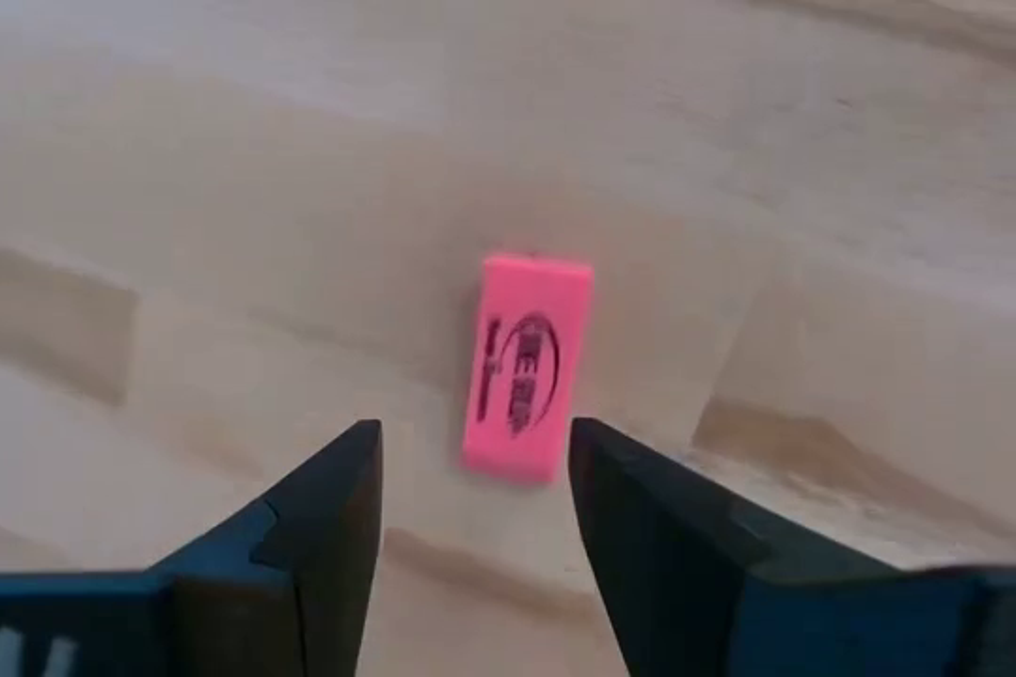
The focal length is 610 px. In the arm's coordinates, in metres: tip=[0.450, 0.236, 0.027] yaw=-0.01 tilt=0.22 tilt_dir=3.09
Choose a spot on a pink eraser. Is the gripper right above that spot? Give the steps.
Pink eraser: pixel (537, 290)
Where the gripper would land: (498, 390)
Error right in the picture ≈ 0.006 m
Error up in the picture ≈ 0.022 m
Picture right, in the arm's axes = (cos(yaw), sin(yaw)) = (cos(-0.01), sin(-0.01)) = (1.000, -0.010)
Picture up, in the arm's axes = (-sin(yaw), cos(yaw)) = (0.010, 1.000)
Move = error right · picture right + error up · picture up = 0.006 · (1.000, -0.010) + 0.022 · (0.010, 1.000) = (0.006, 0.022) m
Goal = tip + move = (0.450, 0.236) + (0.006, 0.022) = (0.456, 0.258) m
Distance to move = √(0.006² + 0.022²) = 0.023 m
Lined up (within 0.02 m)? 0.023 ≥ 0.02, so no
